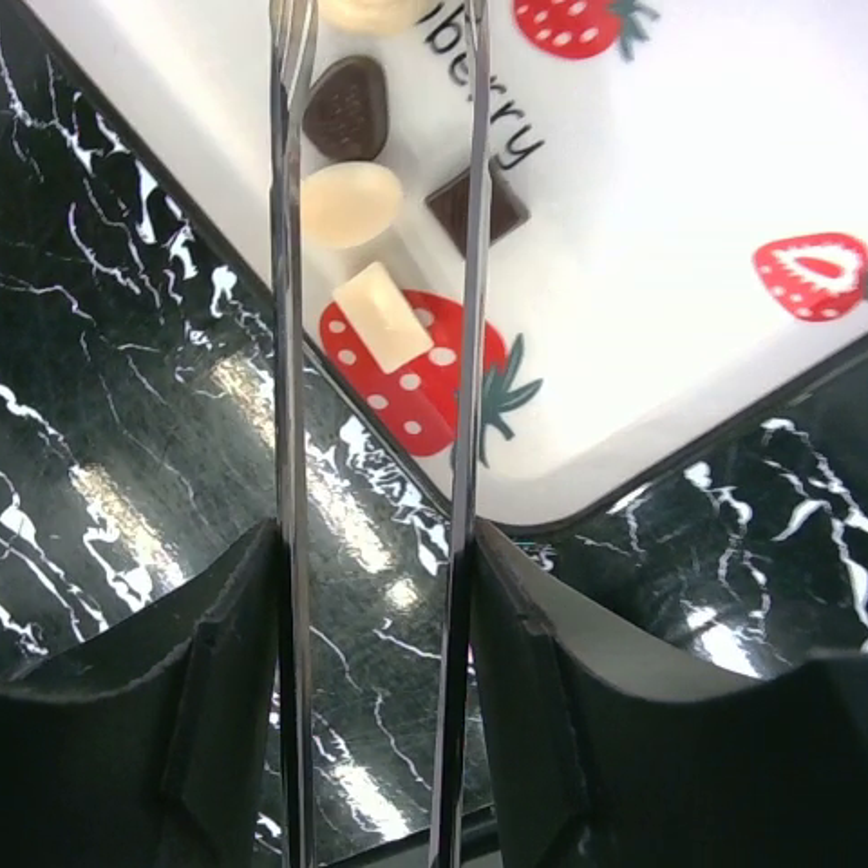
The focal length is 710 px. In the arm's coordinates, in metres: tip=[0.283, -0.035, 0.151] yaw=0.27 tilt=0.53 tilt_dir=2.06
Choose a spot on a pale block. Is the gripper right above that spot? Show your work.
Pale block: at (384, 311)
Going straight down, the gripper lands at: (421, 374)
Offset right in the picture ≈ -0.012 m
Offset up in the picture ≈ 0.026 m
Picture right, in the arm's axes = (cos(yaw), sin(yaw)) = (cos(0.27), sin(0.27)) = (0.964, 0.267)
Picture up, in the arm's axes = (-sin(yaw), cos(yaw)) = (-0.267, 0.964)
Move = offset right × picture right + offset up × picture up = -0.012 × (0.964, 0.267) + 0.026 × (-0.267, 0.964) = (-0.019, 0.022) m
New position = tip + move = (0.283, -0.035) + (-0.019, 0.022) = (0.264, -0.013) m
Distance to move = √((-0.019)² + 0.022²) = 0.029 m
Lined up (within 0.02 m)? 0.029 ≥ 0.02, so no
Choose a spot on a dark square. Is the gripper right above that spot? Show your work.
Dark square: at (507, 208)
Going straight down, the gripper lands at: (421, 374)
Offset right in the picture ≈ 0.029 m
Offset up in the picture ≈ 0.061 m
Picture right, in the arm's axes = (cos(yaw), sin(yaw)) = (cos(0.27), sin(0.27)) = (0.964, 0.267)
Picture up, in the arm's axes = (-sin(yaw), cos(yaw)) = (-0.267, 0.964)
Move = offset right × picture right + offset up × picture up = 0.029 × (0.964, 0.267) + 0.061 × (-0.267, 0.964) = (0.012, 0.067) m
New position = tip + move = (0.283, -0.035) + (0.012, 0.067) = (0.295, 0.032) m
Distance to move = √(0.012² + 0.067²) = 0.068 m
Lined up (within 0.02 m)? 0.068 ≥ 0.02, so no
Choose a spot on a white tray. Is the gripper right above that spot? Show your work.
White tray: at (736, 109)
Going straight down, the gripper lands at: (421, 374)
Offset right in the picture ≈ 0.102 m
Offset up in the picture ≈ 0.092 m
Picture right, in the arm's axes = (cos(yaw), sin(yaw)) = (cos(0.27), sin(0.27)) = (0.964, 0.267)
Picture up, in the arm's axes = (-sin(yaw), cos(yaw)) = (-0.267, 0.964)
Move = offset right × picture right + offset up × picture up = 0.102 × (0.964, 0.267) + 0.092 × (-0.267, 0.964) = (0.074, 0.116) m
New position = tip + move = (0.283, -0.035) + (0.074, 0.116) = (0.357, 0.081) m
Distance to move = √(0.074² + 0.116²) = 0.138 m
Lined up (within 0.02 m)? 0.138 ≥ 0.02, so no
